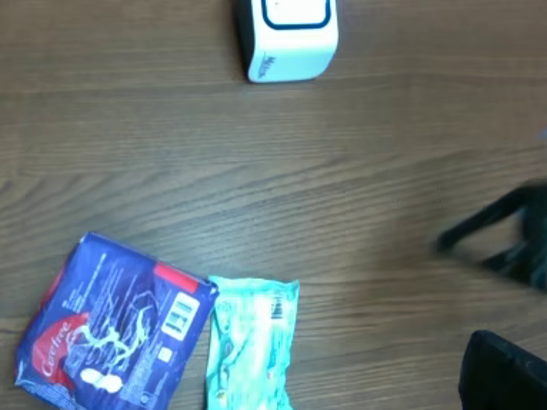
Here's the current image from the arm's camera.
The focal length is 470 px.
How far is the purple packet located at <112, 335> from my fingertips in mm? Roughly is fine.
266
Sideways move to line up with the teal packet located at <247, 405>, please. Answer in mm. Roughly is fine.
right: 30
Along the approach direction, how far must the gripper still advance to reach the teal packet located at <247, 405> in mm? Roughly is fine.
192
